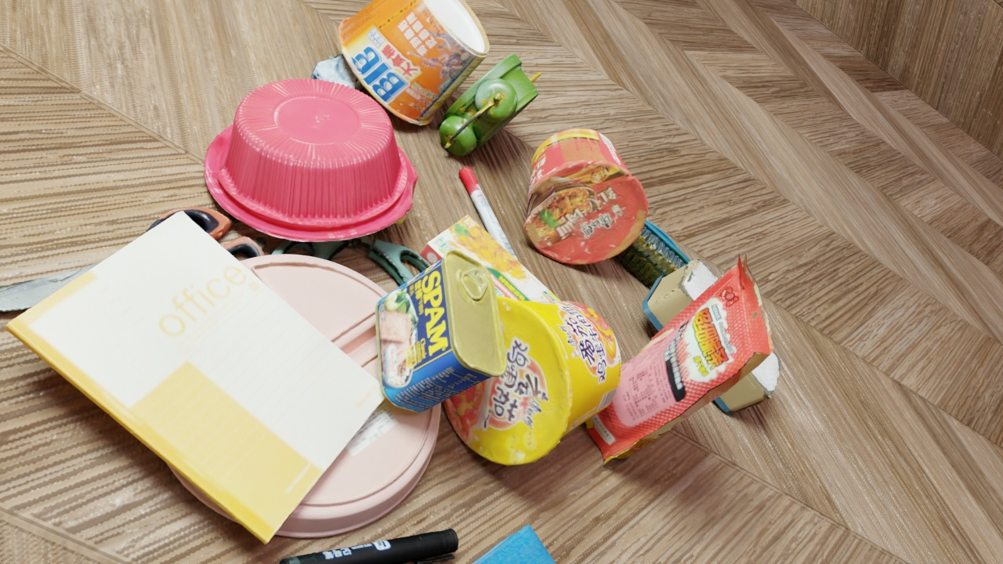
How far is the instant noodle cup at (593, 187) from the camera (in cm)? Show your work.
Edges: (586, 128), (586, 264)
True span ~ 15.8 cm
Apparent span = 264 - 128 = 136 px
Focal length ~ 720 px
Distance = focal length * true span / apparent span = 720 * 15.8 / 136 = 83.6 cm
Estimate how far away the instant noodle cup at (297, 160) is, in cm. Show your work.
Edges: (204, 175), (417, 175)
True span ~ 19.2 cm
Apparent span = 417 - 204 = 213 px
Distance = focal length * true span / apparent span = 720 * 19.2 / 213 = 64.9 cm
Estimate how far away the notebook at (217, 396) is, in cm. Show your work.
Edges: (85, 272), (322, 475)
True span ~ 21.3 cm
Apparent span = sqrt((322 - 85)**2 + (475 - 272)**2) = 312 px
Distance = focal length * true span / apparent span = 720 * 21.3 / 312 = 49.2 cm
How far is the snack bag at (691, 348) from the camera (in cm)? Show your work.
Edges: (597, 446), (761, 299)
True span ~ 19.8 cm
Apparent span = sqrt((761 - 597)**2 + (446 - 299)**2) = 220 px
Distance = focal length * true span / apparent span = 720 * 19.8 / 220 = 64.8 cm
